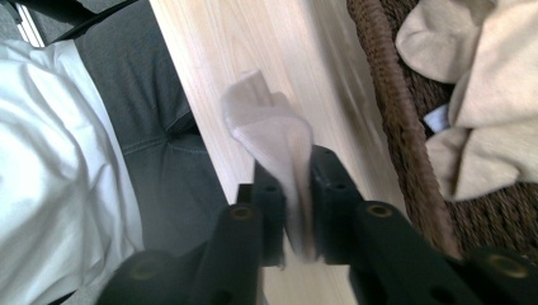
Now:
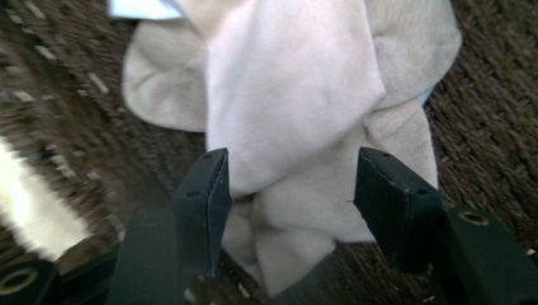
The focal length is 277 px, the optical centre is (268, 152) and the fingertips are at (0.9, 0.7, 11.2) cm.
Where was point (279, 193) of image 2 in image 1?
[495, 133]
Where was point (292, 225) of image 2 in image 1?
[498, 155]
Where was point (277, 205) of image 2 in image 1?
[492, 139]
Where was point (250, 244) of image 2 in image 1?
[454, 165]
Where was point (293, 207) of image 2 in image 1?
[505, 144]
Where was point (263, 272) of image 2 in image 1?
[459, 182]
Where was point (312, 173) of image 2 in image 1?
[519, 129]
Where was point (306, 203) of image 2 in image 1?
[514, 145]
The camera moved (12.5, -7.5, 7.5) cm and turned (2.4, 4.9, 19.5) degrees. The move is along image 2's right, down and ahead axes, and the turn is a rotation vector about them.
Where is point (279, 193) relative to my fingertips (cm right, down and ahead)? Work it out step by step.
Same point in image 1: (495, 133)
Lens distortion: small
Without the rotation = (495, 133) rotated by (-2.4, -4.9, -19.5) degrees = (441, 79)
Parallax in x = 441 - 279 = 162 px
Pixels from centre = 441 - 268 = 173 px
Depth = (focal length * move right - pixels from centre * move ahead) / parallax = (277 * 12.5 - 173 * 7.5) / 162 = (3462.5 - 1297.5) / 162 = 2165 / 162 = 13.4 cm
Right of the camera = (x - centre x) * depth / focal length = (279 - 268) * 13.4 / 277 = 0.5 cm
Down from the camera = (y - centre y) * depth / focal length = (193 - 152) * 13.4 / 277 = 2.0 cm
From the fingertips = (right, down, depth) - fingertips = (0.5, 2.0, 13.4) - (0.9, 0.7, 11.2) = (-0.4, 1.3, 2.2) cm
If I closed now, would that point be between the fingertips? no
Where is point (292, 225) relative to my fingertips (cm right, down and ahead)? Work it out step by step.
Same point in image 1: (498, 155)
Lens distortion: small
Without the rotation = (498, 155) rotated by (-2.4, -4.9, -19.5) degrees = (451, 98)
Parallax in x = 451 - 292 = 159 px
Pixels from centre = 451 - 268 = 183 px
Depth = (focal length * move right - pixels from centre * move ahead) / parallax = (277 * 12.5 - 183 * 7.5) / 159 = (3462.5 - 1372.5) / 159 = 2090 / 159 = 13.1 cm
Right of the camera = (x - centre x) * depth / focal length = (292 - 268) * 13.1 / 277 = 1.1 cm
Down from the camera = (y - centre y) * depth / focal length = (225 - 152) * 13.1 / 277 = 3.5 cm
From the fingertips = (right, down, depth) - fingertips = (1.1, 3.5, 13.1) - (0.9, 0.7, 11.2) = (0.2, 2.8, 1.9) cm
If I closed now, would that point be between the fingertips? no
